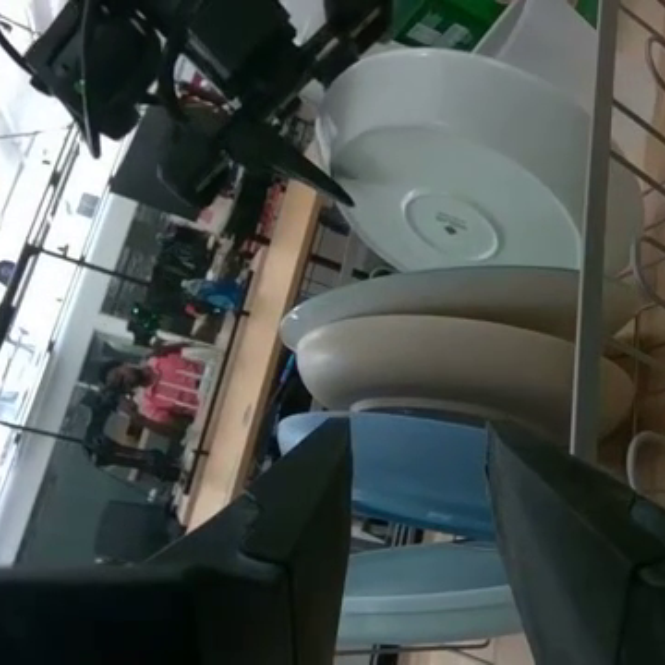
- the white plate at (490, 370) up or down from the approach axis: down
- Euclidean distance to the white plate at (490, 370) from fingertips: 6.4 inches
